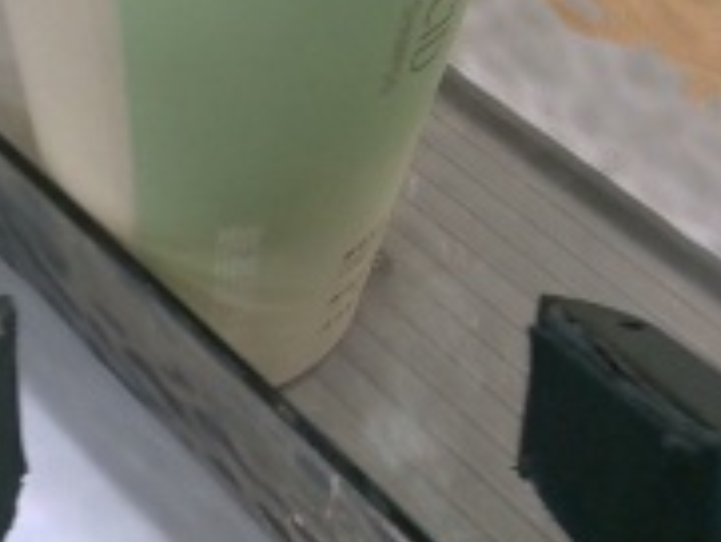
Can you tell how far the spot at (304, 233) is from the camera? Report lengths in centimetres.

Somewhere near 15.6 cm.

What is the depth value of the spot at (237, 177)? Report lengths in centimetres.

Estimated at 13.7 cm.

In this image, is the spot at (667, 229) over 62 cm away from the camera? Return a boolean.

false

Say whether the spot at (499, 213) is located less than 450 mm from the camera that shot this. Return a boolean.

true

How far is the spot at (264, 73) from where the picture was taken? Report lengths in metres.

0.119 m from the camera.

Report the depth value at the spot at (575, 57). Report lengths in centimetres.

25.9 cm from the camera.

